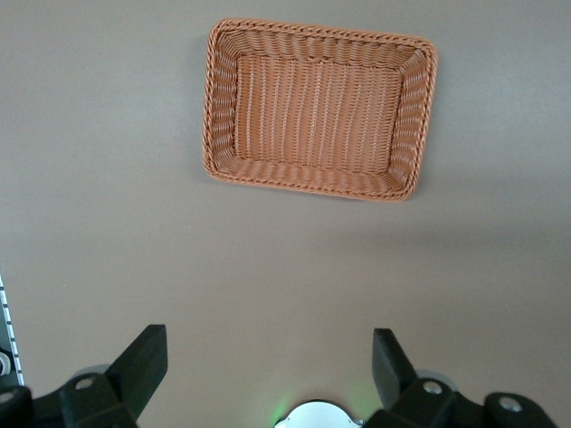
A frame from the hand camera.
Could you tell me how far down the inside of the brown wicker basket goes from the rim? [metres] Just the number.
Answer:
0.057
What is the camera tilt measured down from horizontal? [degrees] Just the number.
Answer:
77
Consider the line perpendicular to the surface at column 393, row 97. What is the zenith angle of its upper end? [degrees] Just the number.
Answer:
3
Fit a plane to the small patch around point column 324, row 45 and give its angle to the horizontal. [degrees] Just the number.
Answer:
66
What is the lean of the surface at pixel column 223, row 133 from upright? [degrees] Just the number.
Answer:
23
